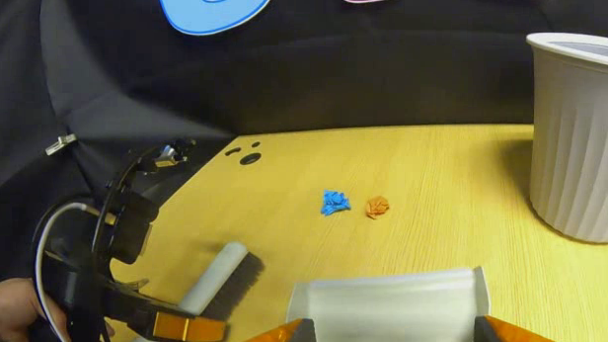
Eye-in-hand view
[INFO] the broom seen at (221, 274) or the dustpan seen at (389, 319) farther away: The broom
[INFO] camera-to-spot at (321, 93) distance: 67.8cm
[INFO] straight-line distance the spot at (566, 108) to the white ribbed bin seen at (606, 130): 4.9cm
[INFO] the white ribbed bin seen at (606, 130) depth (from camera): 17.7cm
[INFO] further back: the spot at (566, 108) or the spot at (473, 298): The spot at (473, 298)
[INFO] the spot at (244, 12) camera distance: 58.6cm
